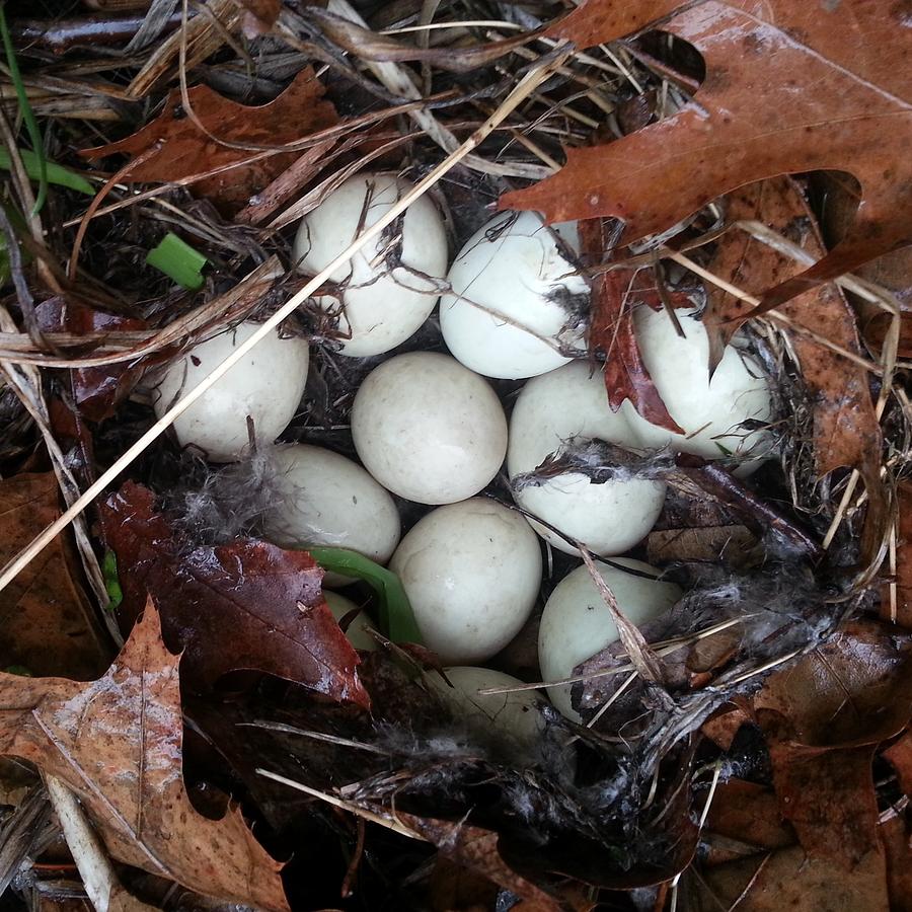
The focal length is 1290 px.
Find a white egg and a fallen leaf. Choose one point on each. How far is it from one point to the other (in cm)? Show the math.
White egg: at (574, 490), depth ≈ 38.5 cm
Fallen leaf: at (807, 311), depth ≈ 34.4 cm
Offset in the image plane ≈ 7.6 cm
Depth offset = 38.5 − 34.4 = 4.1 cm
Total distance = √(offset in the image plane² + depth offset²) = √(7.6² + 4.1²) = 8.6 cm
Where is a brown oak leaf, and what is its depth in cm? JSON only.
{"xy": [229, 602], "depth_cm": 34.6}
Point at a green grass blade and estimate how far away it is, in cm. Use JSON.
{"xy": [380, 585], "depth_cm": 38.2}
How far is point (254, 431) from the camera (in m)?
0.375
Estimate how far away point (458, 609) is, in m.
0.388
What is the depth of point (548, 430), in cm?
39.2
